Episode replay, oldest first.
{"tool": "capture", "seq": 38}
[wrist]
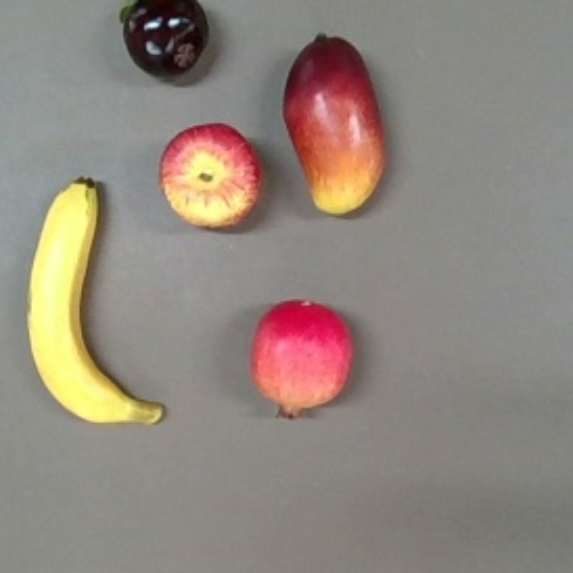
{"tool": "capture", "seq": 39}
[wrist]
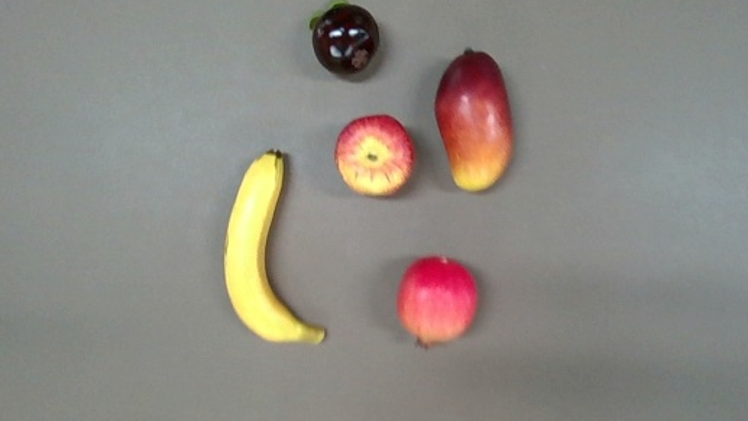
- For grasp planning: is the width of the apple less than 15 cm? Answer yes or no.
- Yes
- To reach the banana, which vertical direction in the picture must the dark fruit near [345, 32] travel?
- Down
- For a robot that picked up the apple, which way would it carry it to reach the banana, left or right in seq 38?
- Left
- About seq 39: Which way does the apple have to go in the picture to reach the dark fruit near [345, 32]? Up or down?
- Up
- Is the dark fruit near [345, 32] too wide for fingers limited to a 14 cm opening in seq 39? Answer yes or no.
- No
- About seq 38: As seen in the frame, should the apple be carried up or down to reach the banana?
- Down
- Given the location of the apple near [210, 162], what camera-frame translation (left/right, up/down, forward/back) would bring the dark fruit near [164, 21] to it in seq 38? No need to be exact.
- 3 cm right, 10 cm down, 0 cm back
